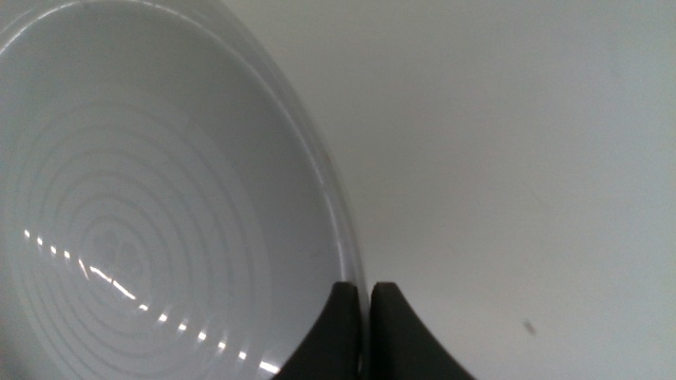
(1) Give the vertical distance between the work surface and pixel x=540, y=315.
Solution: roughly 0.0 cm
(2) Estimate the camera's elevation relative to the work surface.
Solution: roughly 19.9 cm
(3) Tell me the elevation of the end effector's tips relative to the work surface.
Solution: roughly 8.5 cm
